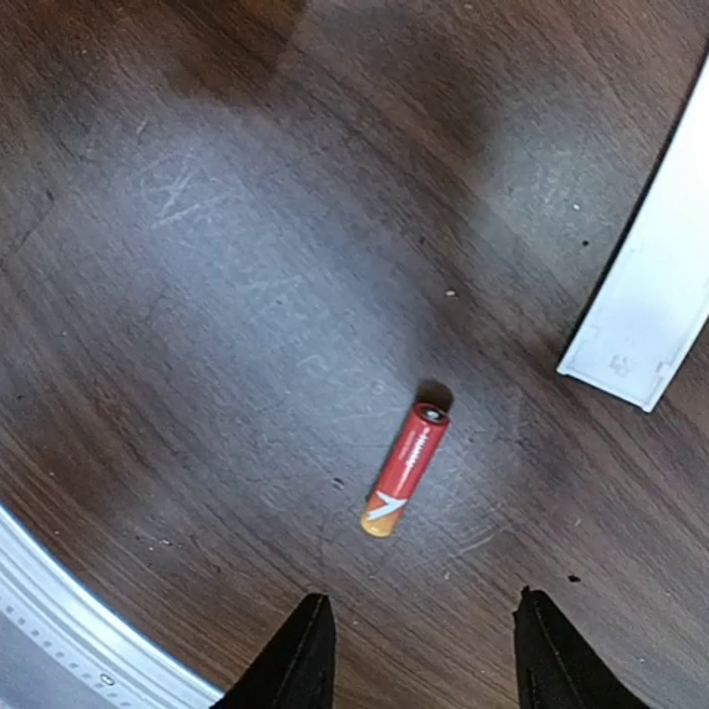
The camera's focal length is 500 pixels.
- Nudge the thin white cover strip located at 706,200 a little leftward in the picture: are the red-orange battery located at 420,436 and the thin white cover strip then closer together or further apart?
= closer together
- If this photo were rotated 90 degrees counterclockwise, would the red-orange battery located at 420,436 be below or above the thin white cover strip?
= below
